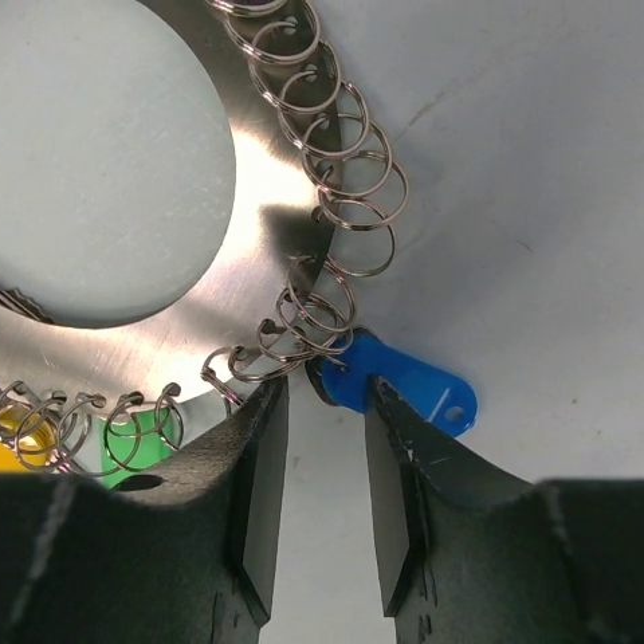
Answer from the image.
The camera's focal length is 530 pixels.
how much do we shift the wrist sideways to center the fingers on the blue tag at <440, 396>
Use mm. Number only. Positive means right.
33
